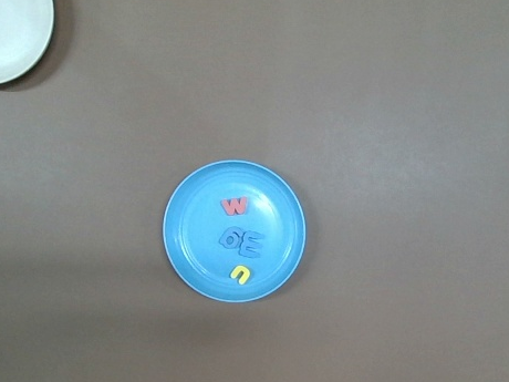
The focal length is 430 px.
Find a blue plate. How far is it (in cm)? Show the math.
Location: (235, 218)
Edge pixels: (163, 231), (304, 231)
Span in pixels = 304 - 163 = 141 px
True span ~ 19.7 cm
Distance = focal length * true span / span in pixels = 430 * 19.7 / 141 = 60.1 cm
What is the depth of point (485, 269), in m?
0.627
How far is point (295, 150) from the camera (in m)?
0.606
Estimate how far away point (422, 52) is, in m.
0.591
